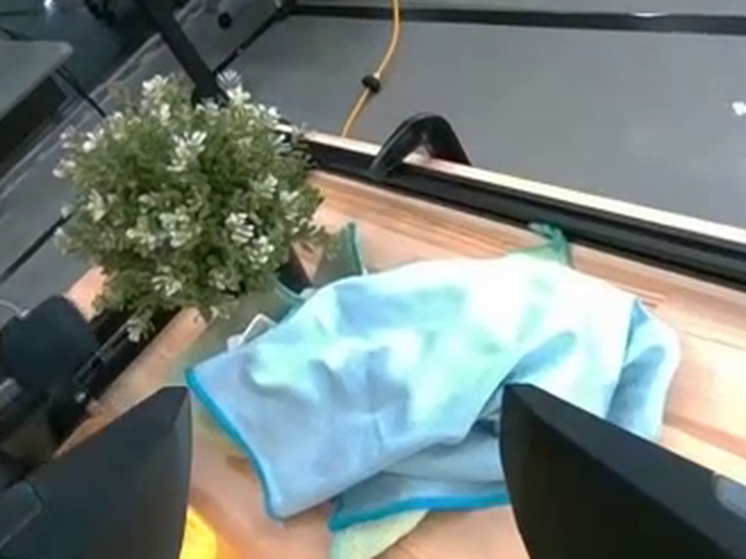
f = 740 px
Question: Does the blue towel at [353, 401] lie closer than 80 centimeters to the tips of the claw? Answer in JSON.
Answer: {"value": true}

